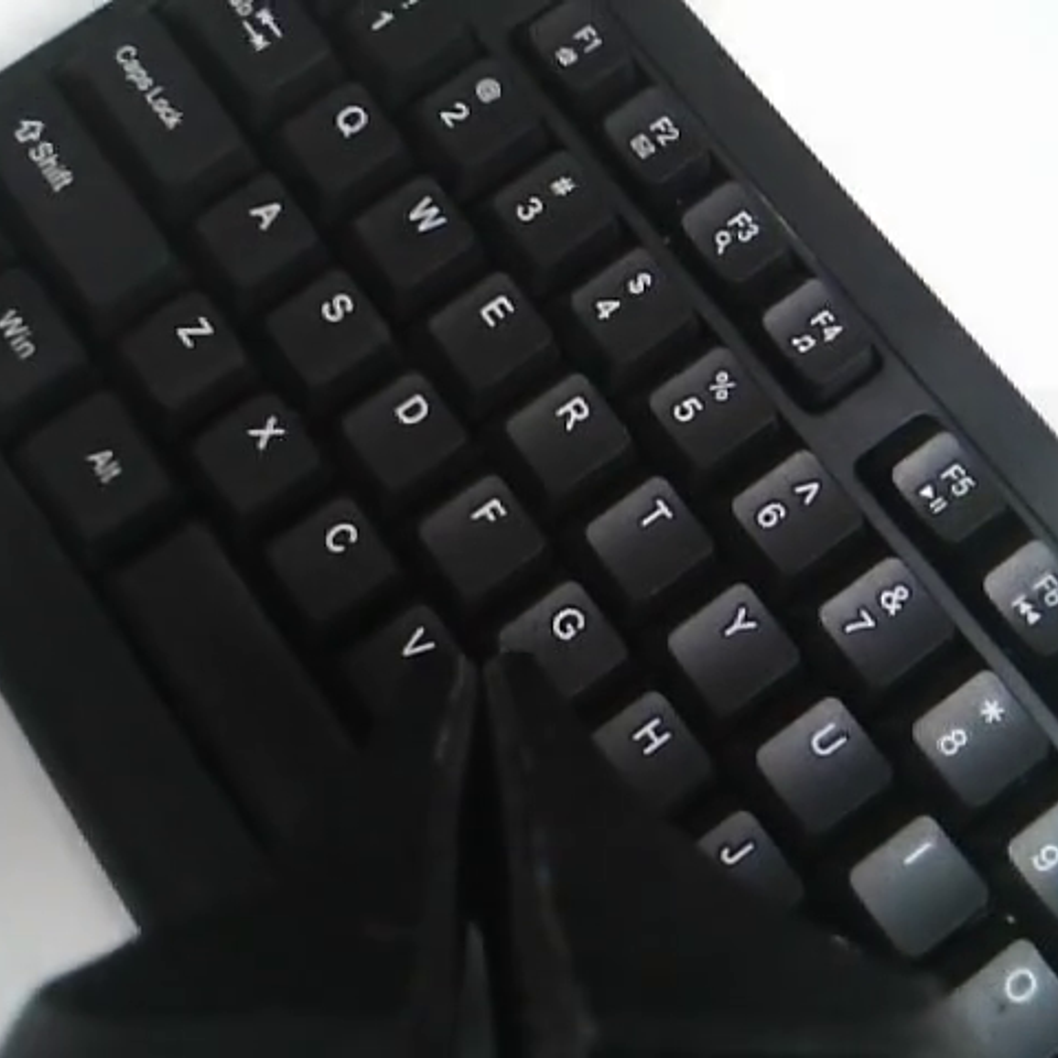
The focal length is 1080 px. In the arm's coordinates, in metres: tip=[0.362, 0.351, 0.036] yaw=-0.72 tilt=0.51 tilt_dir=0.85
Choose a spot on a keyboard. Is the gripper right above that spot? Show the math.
Keyboard: at (424, 419)
Where the gripper would land: (471, 762)
Gap right in the image: about -0.007 m
Gap up in the image: about 0.048 m
Image right, in the arm's axes = (cos(yaw), sin(yaw)) = (cos(-0.72), sin(-0.72)) = (0.752, -0.659)
Image up, in the arm's axes = (-sin(yaw), cos(yaw)) = (0.659, 0.752)
Move = gap right * image right + gap up * image up = -0.007 * (0.752, -0.659) + 0.048 * (0.659, 0.752) = (0.026, 0.041) m
New position = tip + move = (0.362, 0.351) + (0.026, 0.041) = (0.388, 0.392) m
Length of the move = sqrt(0.026^2 + 0.041^2) = 0.049 m
Lined up (within 0.02 m)? 0.049 >= 0.02, so no
